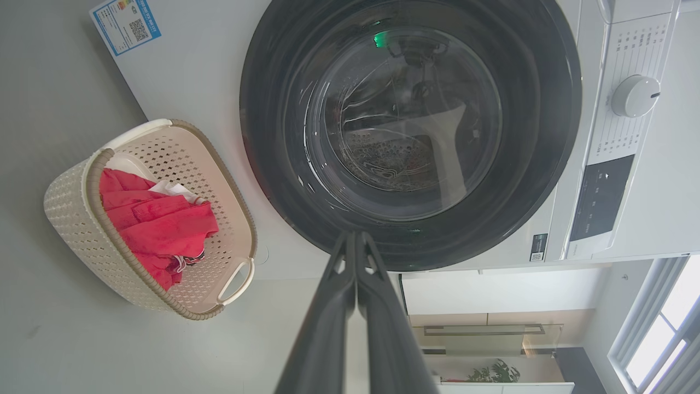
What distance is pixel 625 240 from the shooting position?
1.242 ft

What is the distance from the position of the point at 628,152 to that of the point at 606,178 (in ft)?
0.124

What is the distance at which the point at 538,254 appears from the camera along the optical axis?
0.397 meters

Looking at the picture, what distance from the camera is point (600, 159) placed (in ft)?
1.051

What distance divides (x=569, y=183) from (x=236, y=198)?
1.471 ft

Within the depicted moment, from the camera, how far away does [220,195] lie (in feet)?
1.292

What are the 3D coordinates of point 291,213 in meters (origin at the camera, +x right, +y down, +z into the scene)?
(-0.088, 0.034, 0.411)

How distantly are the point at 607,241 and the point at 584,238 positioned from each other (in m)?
0.041

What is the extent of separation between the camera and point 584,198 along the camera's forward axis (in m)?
0.344

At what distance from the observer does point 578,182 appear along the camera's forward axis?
332 mm

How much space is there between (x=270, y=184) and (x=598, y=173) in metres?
0.433

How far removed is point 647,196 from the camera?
338mm

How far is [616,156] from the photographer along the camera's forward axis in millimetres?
319

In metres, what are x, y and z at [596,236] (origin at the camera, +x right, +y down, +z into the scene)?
(0.355, 0.064, 0.376)

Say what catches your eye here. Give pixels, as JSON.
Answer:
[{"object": "basket", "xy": [71, 219]}, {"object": "clothes", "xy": [159, 224]}, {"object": "door", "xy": [409, 131]}, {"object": "knob", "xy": [635, 96]}]
